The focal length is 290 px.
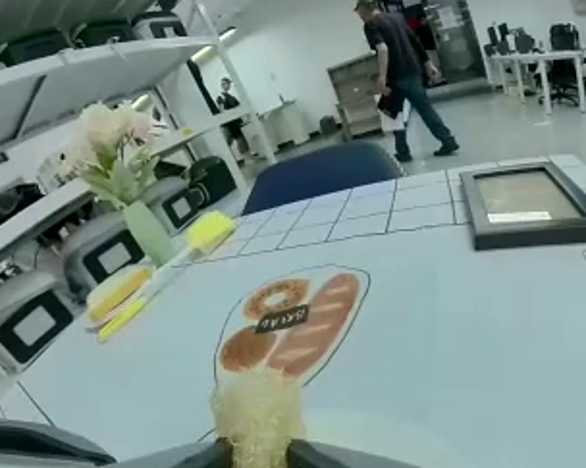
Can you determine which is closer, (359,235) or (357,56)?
(359,235)

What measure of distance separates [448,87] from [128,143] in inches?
225.13

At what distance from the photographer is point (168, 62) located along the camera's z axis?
1418 millimetres

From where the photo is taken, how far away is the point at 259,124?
66.39 inches

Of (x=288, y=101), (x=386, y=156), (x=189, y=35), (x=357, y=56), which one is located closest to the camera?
(x=386, y=156)

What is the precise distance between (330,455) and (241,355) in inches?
5.84

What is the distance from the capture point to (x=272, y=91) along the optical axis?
4.746 m

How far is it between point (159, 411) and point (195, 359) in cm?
5.6

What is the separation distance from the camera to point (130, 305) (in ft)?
1.197

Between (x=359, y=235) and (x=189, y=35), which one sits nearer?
(x=359, y=235)

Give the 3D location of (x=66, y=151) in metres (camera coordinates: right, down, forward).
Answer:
(-0.339, -0.144, 0.377)

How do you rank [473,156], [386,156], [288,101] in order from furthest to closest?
[288,101] → [473,156] → [386,156]

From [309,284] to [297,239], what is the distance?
0.350ft

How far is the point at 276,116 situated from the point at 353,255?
16.268ft

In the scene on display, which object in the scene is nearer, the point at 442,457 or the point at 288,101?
the point at 442,457

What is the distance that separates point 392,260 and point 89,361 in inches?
14.70

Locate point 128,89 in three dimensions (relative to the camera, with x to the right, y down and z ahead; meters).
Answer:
(-0.898, -0.861, 1.483)

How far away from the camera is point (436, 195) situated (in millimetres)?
337

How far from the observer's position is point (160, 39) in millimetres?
1158

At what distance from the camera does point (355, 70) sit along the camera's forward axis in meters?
4.318

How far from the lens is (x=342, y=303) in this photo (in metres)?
0.227

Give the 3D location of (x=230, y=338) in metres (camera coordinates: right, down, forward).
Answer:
(-0.054, 0.090, 0.239)

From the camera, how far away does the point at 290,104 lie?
4.681 m
